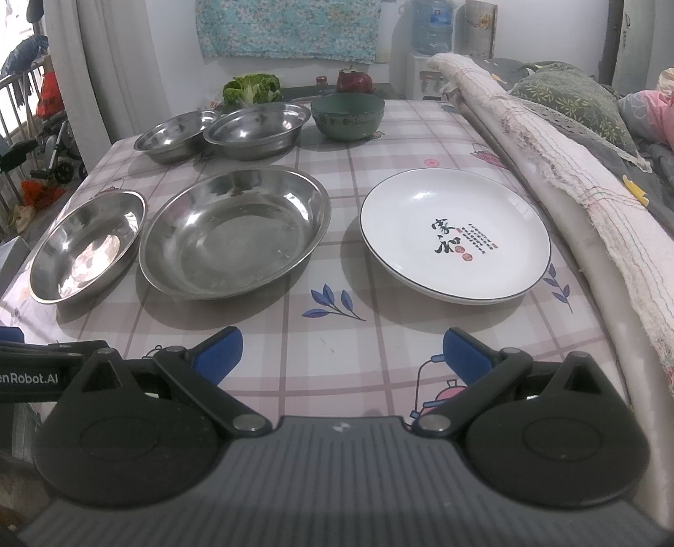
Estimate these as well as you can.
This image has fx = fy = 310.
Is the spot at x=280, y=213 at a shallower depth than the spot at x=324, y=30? yes
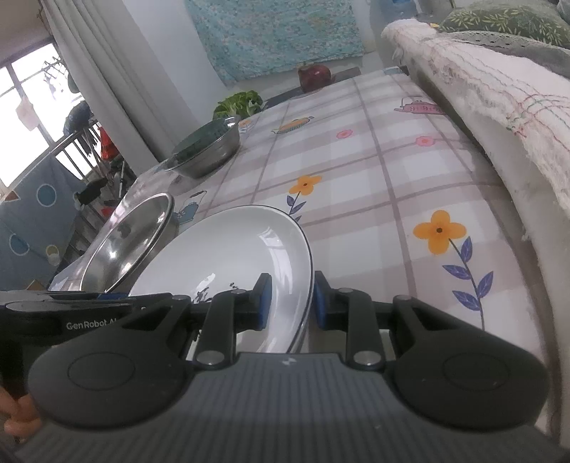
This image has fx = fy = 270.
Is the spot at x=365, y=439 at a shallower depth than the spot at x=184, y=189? yes
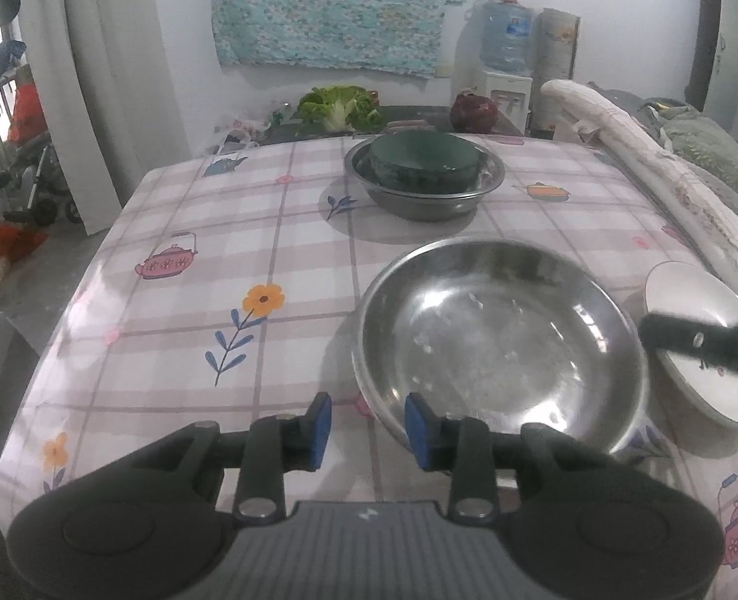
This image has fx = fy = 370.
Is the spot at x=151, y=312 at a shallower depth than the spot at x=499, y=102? yes
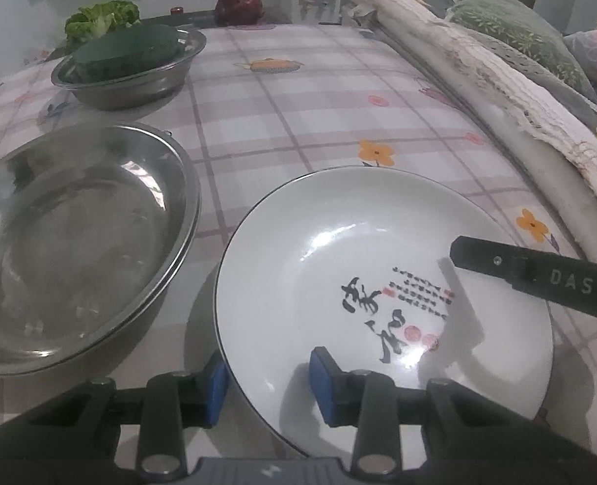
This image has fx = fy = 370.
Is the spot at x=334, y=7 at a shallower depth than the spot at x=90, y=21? no
